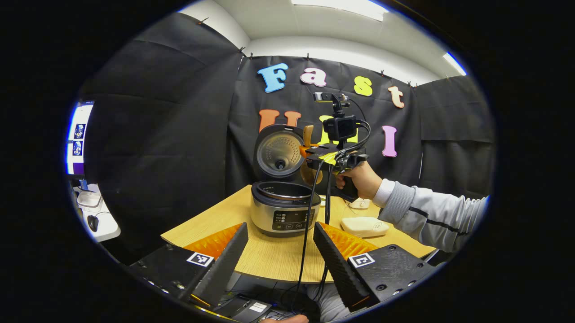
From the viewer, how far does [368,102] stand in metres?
1.012

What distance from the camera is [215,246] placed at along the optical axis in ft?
0.288

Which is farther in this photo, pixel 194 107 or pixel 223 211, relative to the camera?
pixel 194 107

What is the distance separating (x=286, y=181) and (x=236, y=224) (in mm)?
278

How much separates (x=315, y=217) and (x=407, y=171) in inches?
46.38

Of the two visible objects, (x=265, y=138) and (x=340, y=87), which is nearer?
(x=265, y=138)

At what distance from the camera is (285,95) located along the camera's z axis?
1.045m

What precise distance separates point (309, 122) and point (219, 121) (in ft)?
2.237

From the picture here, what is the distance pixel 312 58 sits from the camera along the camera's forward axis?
3.283 ft

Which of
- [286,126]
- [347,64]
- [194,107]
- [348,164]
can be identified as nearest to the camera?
[348,164]

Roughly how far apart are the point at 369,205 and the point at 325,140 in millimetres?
622

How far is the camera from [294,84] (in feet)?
3.396

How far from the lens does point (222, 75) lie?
841 mm

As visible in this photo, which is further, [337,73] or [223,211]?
[337,73]

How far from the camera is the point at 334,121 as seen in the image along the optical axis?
269mm

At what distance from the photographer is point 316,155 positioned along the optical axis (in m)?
0.288

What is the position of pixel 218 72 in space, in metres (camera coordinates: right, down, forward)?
(-0.531, -0.793, 0.797)

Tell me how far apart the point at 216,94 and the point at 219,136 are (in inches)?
14.31

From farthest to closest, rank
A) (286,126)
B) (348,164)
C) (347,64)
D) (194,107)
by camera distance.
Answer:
1. (347,64)
2. (194,107)
3. (286,126)
4. (348,164)

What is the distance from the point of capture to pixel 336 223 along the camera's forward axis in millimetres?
525

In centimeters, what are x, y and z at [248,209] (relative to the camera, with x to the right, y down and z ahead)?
(-16.7, 22.9, 58.3)

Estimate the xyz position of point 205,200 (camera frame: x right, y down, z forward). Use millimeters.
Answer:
(-582, 302, 882)

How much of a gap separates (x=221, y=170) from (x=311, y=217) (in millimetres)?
840
